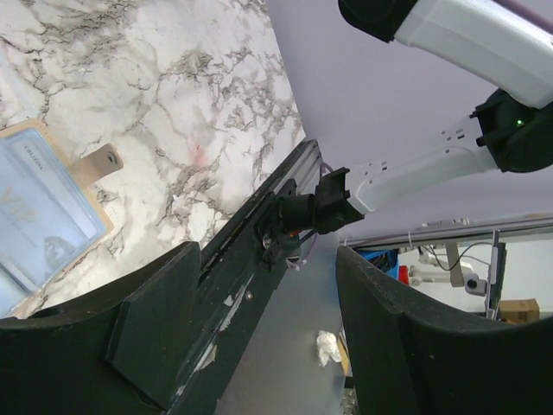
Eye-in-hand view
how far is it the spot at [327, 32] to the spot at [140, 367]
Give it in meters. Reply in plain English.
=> Straight-line distance, the spot at [327, 32] to the spot at [140, 367]: 0.771 metres.
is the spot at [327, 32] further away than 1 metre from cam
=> No.
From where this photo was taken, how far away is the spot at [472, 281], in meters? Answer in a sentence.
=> The distance from the camera to the spot at [472, 281] is 0.887 metres.
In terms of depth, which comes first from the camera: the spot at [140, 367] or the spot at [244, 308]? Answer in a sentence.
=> Of the spot at [140, 367] and the spot at [244, 308], the lower depth value goes to the spot at [140, 367].
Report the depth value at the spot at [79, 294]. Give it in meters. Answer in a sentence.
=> The camera is separated from the spot at [79, 294] by 0.266 metres.
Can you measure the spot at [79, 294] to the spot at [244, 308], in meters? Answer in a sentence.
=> The real-world distance between the spot at [79, 294] and the spot at [244, 308] is approximately 0.239 metres.
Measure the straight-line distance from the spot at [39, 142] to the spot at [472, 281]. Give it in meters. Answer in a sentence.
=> Between the spot at [39, 142] and the spot at [472, 281], the distance is 0.969 metres.
